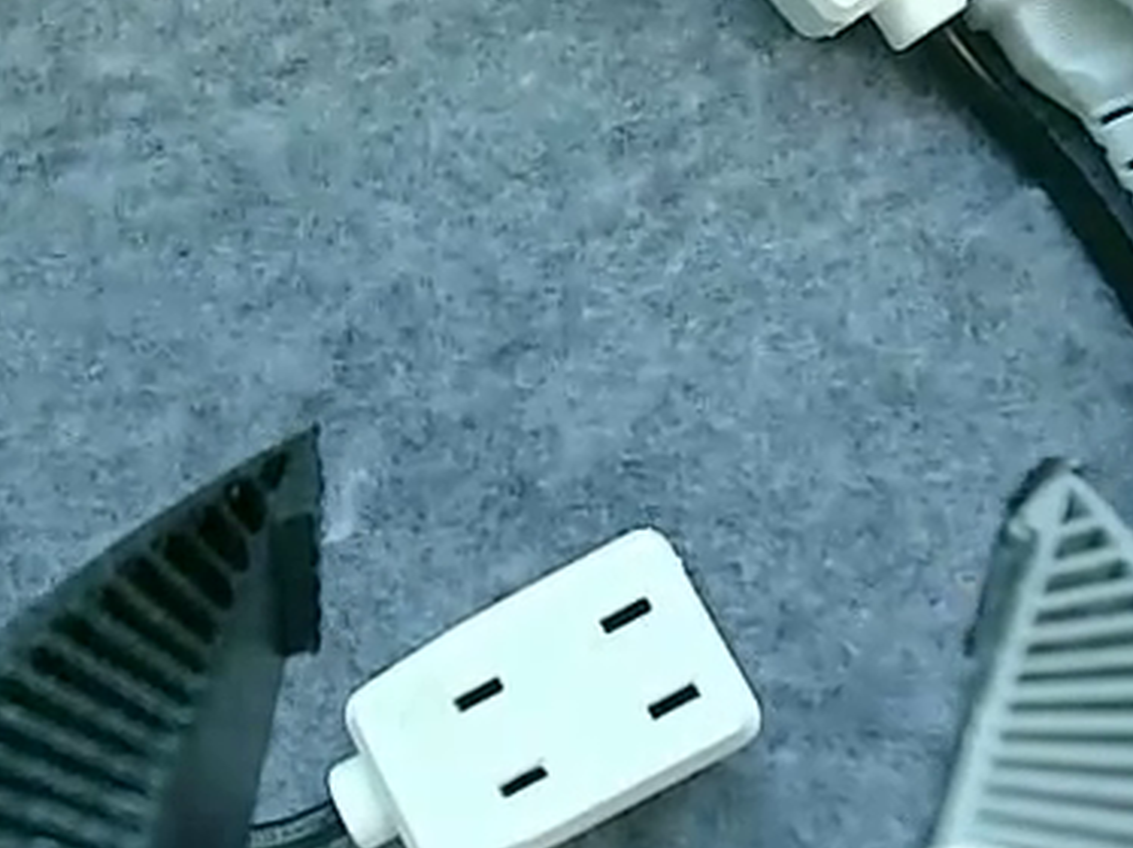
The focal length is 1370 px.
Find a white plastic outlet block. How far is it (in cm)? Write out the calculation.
Position in the image: (555, 707)
Endpoints: (342, 823), (716, 624)
Apparent size = √((716 − 342)² + (823 − 624)²) = 424 px
Physical size ≈ 5.4 cm
Depth = focal length × physical size ÷ apparent size = 1370 × 5.4 ÷ 424 = 17.4 cm
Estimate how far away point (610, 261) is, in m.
0.199
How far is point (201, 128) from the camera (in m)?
0.214
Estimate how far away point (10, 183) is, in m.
0.217
